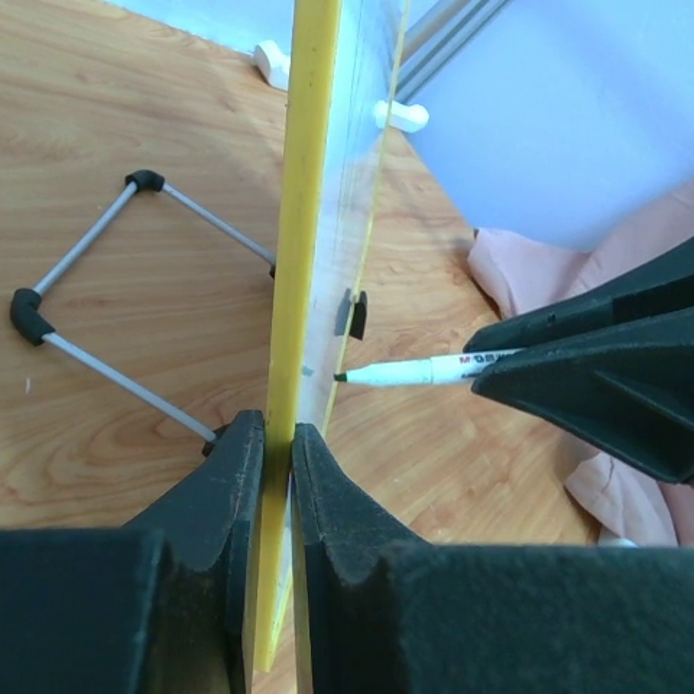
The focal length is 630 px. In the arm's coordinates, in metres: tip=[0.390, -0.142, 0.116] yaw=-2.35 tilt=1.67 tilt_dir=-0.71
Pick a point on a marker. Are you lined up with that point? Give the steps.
Marker: pixel (446, 369)
Where the gripper would land if lowered vertically: (276, 431)
Offset right in the picture ~ 0.064 m
Offset up in the picture ~ 0.053 m
Picture right, in the arm's axes = (cos(yaw), sin(yaw)) = (cos(-2.35), sin(-2.35)) = (-0.703, -0.711)
Picture up, in the arm's axes = (-sin(yaw), cos(yaw)) = (0.711, -0.703)
Move = offset right * picture right + offset up * picture up = 0.064 * (-0.703, -0.711) + 0.053 * (0.711, -0.703) = (-0.007, -0.083) m
New position = tip + move = (0.390, -0.142) + (-0.007, -0.083) = (0.383, -0.225) m
Distance to move = sqrt((-0.007)**2 + (-0.083)**2) = 0.083 m
Lined up (within 0.02 m)? 0.083 >= 0.02, so no
